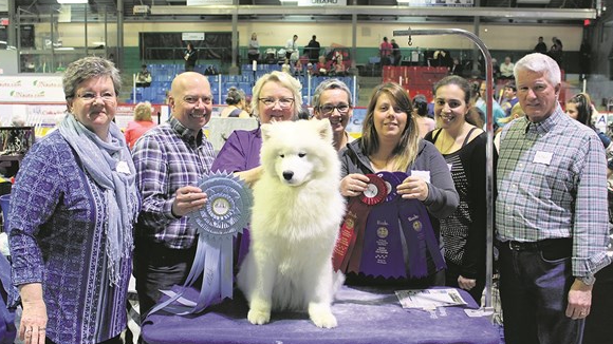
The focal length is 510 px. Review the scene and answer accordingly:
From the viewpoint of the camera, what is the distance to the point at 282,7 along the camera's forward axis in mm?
18209

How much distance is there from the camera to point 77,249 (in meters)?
1.90

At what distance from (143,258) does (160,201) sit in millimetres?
335

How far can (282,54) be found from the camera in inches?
682

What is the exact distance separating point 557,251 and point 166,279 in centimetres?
175

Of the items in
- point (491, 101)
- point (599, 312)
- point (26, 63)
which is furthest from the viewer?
point (26, 63)

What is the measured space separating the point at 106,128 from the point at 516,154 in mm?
1809

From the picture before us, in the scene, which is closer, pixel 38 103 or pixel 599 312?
pixel 599 312

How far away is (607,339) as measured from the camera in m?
3.13

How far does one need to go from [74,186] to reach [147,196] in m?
0.39

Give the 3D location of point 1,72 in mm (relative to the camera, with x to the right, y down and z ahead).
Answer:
(-9345, -3061, 15710)

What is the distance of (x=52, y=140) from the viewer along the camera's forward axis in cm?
192

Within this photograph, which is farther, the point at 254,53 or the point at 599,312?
the point at 254,53

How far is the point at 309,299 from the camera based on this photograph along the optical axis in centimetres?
199

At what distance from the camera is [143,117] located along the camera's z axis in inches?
285

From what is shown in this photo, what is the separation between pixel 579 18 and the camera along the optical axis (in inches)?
717

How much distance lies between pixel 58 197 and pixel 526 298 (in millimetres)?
2044

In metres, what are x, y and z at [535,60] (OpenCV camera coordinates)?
(1.02, -0.50, 2.29)

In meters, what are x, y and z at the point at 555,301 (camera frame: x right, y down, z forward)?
(1.09, 0.57, 2.26)

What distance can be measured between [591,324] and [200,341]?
8.17 feet

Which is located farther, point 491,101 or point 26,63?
point 26,63

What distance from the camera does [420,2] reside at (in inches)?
679

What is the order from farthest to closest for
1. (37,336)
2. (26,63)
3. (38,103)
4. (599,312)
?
1. (26,63)
2. (38,103)
3. (599,312)
4. (37,336)
